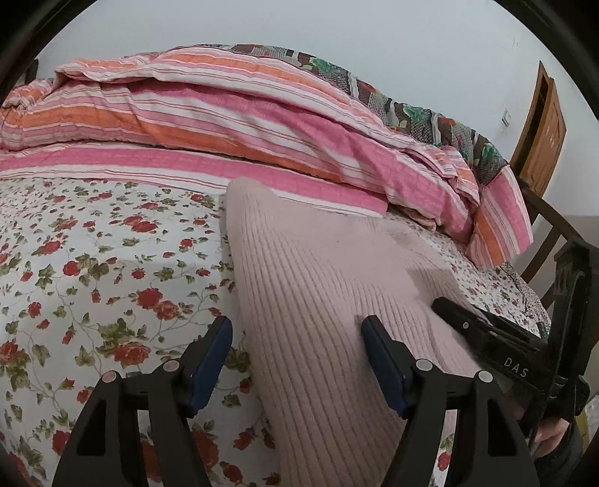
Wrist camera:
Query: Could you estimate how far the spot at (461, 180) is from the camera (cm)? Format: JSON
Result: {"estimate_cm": 43.8}
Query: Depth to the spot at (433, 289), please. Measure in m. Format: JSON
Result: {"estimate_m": 0.175}
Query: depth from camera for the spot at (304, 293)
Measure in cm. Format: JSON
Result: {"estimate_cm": 12.5}
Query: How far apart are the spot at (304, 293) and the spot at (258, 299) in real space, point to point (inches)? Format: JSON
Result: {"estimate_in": 1.0}
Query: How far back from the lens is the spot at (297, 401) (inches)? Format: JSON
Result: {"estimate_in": 3.3}
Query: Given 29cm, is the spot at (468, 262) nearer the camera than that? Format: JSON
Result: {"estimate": false}
